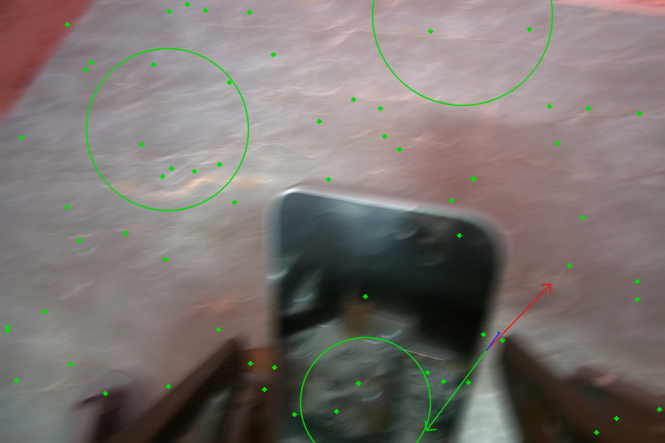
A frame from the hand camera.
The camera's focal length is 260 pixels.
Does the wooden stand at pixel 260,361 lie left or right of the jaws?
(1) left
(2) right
1
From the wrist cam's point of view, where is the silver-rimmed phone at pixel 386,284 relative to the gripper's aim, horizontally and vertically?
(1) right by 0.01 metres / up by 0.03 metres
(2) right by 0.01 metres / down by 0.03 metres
1
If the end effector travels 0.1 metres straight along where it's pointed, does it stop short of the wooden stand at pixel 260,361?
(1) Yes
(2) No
2
